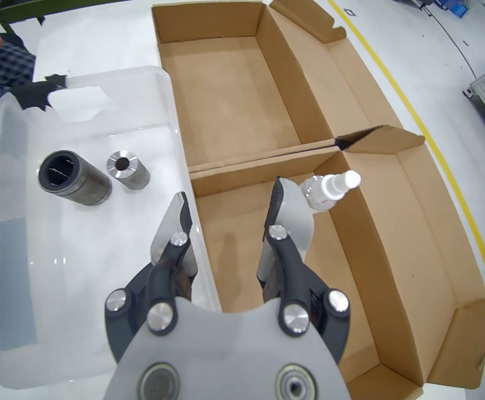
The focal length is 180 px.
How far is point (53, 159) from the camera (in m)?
0.198
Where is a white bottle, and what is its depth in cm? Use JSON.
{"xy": [322, 192], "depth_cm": 17.5}
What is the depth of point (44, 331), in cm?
20.2
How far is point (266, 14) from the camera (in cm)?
32.7
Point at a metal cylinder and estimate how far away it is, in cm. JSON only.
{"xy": [123, 166], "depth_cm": 23.3}
